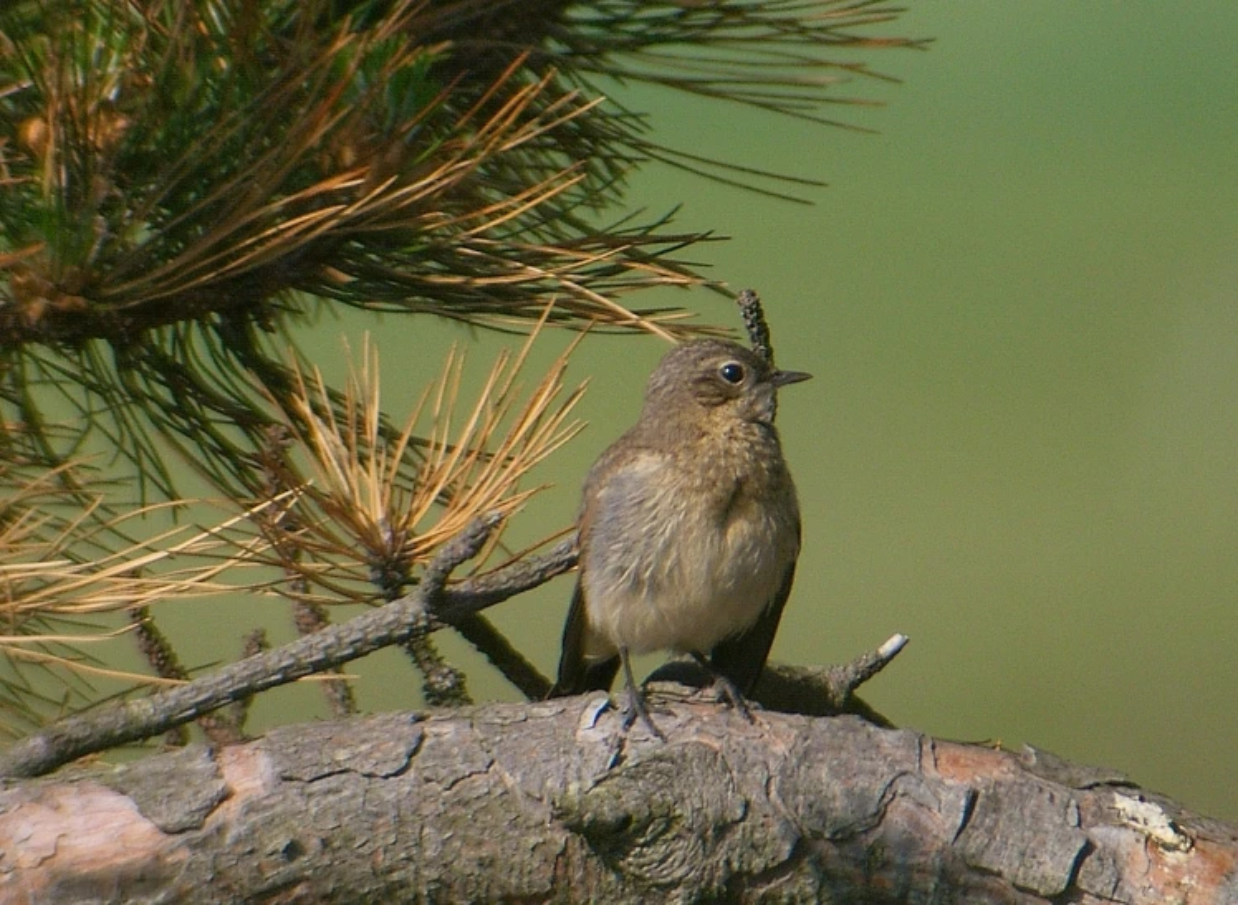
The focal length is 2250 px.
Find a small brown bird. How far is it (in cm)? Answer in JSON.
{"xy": [687, 528], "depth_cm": 56.5}
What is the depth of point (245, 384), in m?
0.52
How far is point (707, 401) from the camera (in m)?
0.59
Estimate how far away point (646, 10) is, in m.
0.56
